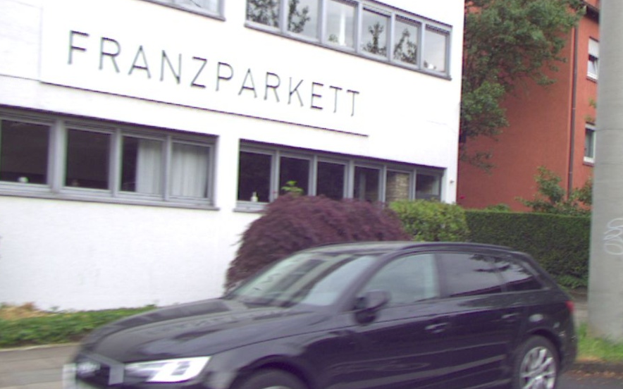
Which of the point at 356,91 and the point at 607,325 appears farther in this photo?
the point at 356,91

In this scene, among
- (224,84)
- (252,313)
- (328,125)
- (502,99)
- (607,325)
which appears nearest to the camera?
(252,313)

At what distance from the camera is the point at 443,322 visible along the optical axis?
511cm

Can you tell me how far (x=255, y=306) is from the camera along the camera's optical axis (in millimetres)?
4909

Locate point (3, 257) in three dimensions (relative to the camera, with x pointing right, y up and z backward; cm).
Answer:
(-548, -109, -1254)

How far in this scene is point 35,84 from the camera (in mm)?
12912

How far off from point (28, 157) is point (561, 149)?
53.1 ft

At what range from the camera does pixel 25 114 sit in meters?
12.9

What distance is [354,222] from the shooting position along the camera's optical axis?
39.3ft

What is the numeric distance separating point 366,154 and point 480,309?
12407mm

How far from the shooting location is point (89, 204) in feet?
44.2

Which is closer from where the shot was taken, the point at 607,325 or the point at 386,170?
the point at 607,325

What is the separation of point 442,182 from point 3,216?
1155cm

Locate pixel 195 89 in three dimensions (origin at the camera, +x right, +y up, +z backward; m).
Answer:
(-2.41, 2.10, -14.79)

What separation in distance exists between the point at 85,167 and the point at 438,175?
32.3 ft

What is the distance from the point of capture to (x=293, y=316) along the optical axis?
4.60 meters

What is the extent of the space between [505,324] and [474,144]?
20443 mm

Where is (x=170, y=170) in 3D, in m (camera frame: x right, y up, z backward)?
(-3.00, 0.50, -15.11)

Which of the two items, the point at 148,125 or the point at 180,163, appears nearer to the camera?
the point at 148,125

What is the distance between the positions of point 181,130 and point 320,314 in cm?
1063

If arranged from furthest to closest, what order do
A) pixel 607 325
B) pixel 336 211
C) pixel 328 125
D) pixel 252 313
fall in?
pixel 328 125 → pixel 336 211 → pixel 607 325 → pixel 252 313

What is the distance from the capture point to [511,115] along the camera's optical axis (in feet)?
79.7

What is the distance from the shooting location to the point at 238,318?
15.1 ft
